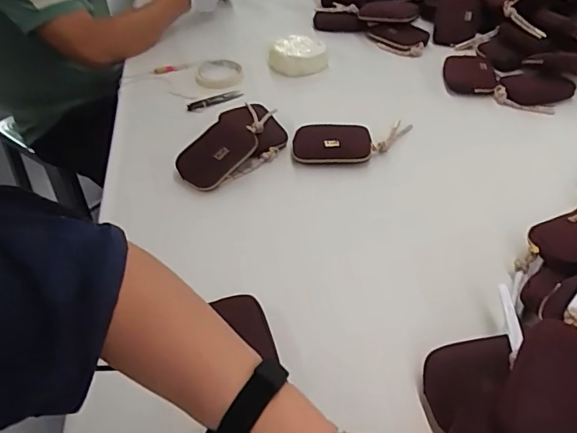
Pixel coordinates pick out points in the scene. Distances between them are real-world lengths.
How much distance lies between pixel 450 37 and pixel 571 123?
31.7cm

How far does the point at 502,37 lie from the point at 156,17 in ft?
2.287

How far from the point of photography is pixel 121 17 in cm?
101.4

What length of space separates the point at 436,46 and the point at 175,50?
0.527m

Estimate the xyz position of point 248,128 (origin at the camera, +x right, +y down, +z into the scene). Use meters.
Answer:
(-0.060, -0.132, 0.758)

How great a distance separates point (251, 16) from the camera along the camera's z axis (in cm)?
123.2

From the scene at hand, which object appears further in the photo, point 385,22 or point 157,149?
point 385,22

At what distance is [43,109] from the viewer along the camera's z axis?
1.176 m

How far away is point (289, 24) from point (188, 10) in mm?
231

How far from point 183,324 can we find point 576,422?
12.30 inches

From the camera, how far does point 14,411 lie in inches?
13.98

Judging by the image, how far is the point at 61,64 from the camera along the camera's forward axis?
1058 mm

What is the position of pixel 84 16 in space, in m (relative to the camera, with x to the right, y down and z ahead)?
(-0.398, -0.391, 0.988)

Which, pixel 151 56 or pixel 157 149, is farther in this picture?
pixel 151 56

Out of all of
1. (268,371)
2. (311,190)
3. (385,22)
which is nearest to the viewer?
(268,371)

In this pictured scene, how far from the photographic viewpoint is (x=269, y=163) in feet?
2.535

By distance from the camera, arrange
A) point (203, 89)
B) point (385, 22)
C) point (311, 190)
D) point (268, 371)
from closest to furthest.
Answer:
point (268, 371)
point (311, 190)
point (203, 89)
point (385, 22)

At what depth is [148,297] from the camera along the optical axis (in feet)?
1.142

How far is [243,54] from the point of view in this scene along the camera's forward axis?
98.0 cm

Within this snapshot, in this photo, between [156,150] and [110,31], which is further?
[110,31]

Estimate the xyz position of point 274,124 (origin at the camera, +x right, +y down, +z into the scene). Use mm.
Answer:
(-23, -147, 808)

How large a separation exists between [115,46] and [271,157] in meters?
0.481

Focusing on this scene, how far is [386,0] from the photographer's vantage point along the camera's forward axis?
3.610 ft
